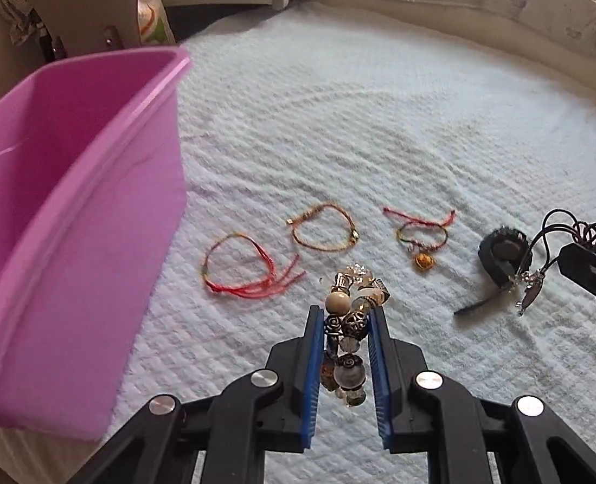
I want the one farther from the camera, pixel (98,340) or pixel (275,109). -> Pixel (275,109).
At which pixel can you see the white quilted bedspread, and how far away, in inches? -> (401,130), 19.7 inches
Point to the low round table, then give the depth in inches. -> Low round table not visible.
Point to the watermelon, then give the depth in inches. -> Not in view.
